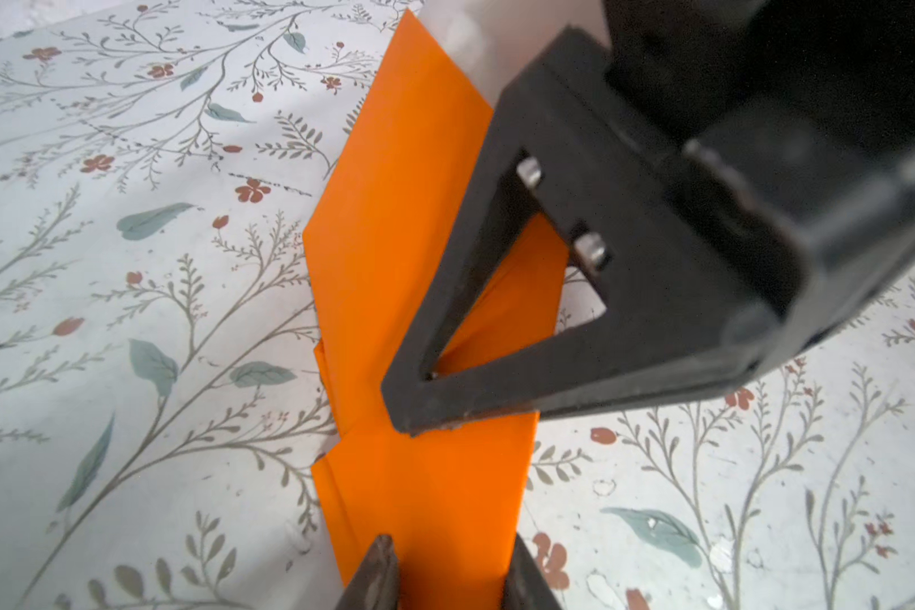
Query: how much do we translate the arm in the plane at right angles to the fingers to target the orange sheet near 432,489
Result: Left: 4 mm, up: 10 mm
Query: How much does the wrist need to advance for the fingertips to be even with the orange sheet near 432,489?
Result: 10 mm
